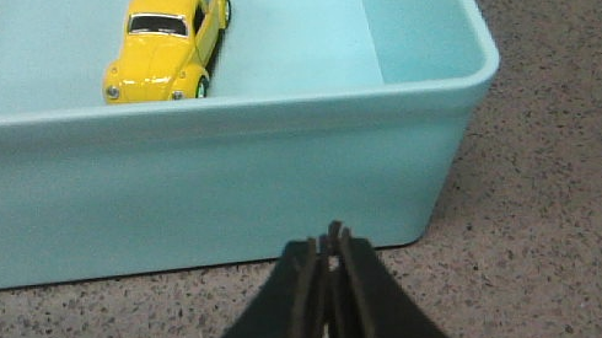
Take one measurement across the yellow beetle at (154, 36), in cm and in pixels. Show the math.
Real size: about 4.4 cm
Opposite edges: (124, 27), (210, 55)
Size in pixels = sqrt((210 - 124)^2 + (55 - 27)^2) = 90 px
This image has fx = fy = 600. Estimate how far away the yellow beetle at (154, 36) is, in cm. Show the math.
Depth = focal length * real size / size in pixels = 600 * 4.4 / 90 = 29.3 cm
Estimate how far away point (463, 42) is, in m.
0.20
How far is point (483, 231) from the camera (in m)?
0.26
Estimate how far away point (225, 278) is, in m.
0.25
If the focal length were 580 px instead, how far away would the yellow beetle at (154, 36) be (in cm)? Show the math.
Depth = focal length * real size / size in pixels = 580 * 4.4 / 90 = 28.4 cm
